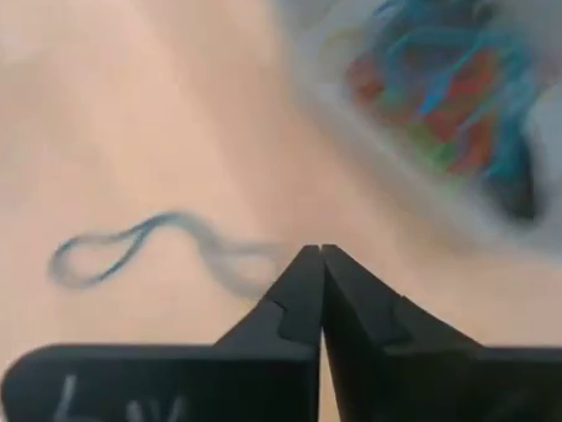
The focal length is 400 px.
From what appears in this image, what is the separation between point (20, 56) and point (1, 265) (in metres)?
0.135

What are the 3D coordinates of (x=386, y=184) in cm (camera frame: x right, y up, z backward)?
(6.5, 1.6, -24.6)

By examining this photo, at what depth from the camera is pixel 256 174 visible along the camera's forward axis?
24.6 cm

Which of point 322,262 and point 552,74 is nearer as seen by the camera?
point 322,262

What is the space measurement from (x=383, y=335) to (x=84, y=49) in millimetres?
271

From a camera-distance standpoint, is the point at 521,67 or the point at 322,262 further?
the point at 521,67

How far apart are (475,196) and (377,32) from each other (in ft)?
0.396

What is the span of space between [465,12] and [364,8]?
62 mm

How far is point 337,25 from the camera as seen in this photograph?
259 millimetres

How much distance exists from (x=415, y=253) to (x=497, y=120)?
0.286 feet

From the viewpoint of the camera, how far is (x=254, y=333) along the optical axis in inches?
2.46

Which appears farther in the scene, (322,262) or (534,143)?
(534,143)

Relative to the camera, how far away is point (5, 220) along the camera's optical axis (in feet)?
0.785

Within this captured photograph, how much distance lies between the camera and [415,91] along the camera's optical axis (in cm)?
22.8

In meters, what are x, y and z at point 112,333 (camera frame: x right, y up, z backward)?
(-0.098, -0.071, -0.231)

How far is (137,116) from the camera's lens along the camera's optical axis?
25.0 cm

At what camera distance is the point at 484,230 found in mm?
241

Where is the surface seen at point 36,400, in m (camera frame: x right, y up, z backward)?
(-0.021, -0.016, -0.034)

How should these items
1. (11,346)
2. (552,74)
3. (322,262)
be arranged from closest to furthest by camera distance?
(322,262) < (11,346) < (552,74)

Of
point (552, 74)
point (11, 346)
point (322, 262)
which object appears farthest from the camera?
point (552, 74)

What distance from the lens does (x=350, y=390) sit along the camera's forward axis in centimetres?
7.8

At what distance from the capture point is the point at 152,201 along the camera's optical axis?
0.242 meters

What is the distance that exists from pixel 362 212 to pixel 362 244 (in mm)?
19
